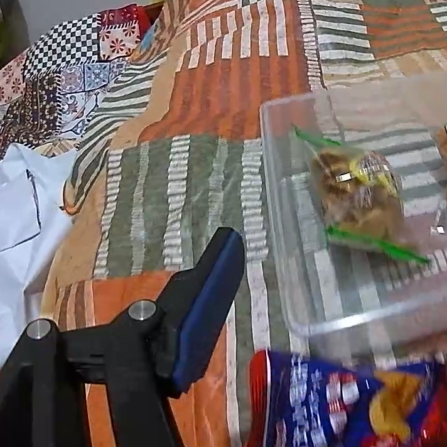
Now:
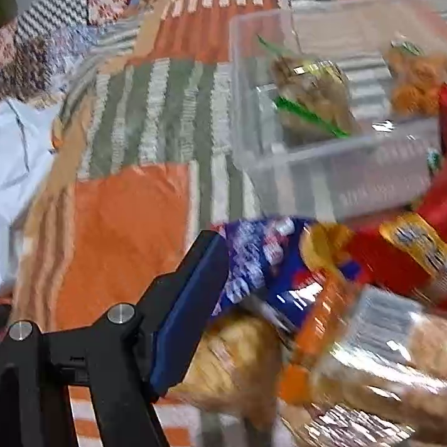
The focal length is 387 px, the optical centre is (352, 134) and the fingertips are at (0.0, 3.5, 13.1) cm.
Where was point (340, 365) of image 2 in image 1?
out of view
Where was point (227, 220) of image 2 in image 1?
[270, 345]
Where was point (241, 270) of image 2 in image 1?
[304, 435]
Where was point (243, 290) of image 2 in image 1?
out of view
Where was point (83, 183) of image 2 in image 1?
[102, 282]
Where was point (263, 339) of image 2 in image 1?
out of view
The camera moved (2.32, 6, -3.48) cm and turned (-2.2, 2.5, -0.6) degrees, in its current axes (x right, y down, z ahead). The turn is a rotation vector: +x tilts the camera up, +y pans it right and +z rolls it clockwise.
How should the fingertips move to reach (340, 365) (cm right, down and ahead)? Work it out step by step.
Match in image 1: out of view, so can't triangulate
Depth by eye ≈ 10.9 cm
Right of the camera ≈ -0.4 cm
Down from the camera ≈ 7.5 cm
From the fingertips = (right, down, depth) - fingertips = (-0.4, 7.5, 10.9) - (0.0, 3.5, 13.1) = (-0.4, 4.0, -2.2) cm
Between the fingers? no
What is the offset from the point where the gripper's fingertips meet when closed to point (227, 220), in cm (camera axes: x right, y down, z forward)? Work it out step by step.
Match in image 1: (270, 345)
Lens distortion: too large to triangulate
Depth by eye ≈ 24.7 cm
Right of the camera ≈ -8.4 cm
Down from the camera ≈ 5.8 cm
From the fingertips = (right, down, depth) - fingertips = (-8.4, 5.8, 24.7) - (0.0, 3.5, 13.1) = (-8.4, 2.3, 11.6) cm
Between the fingers? no
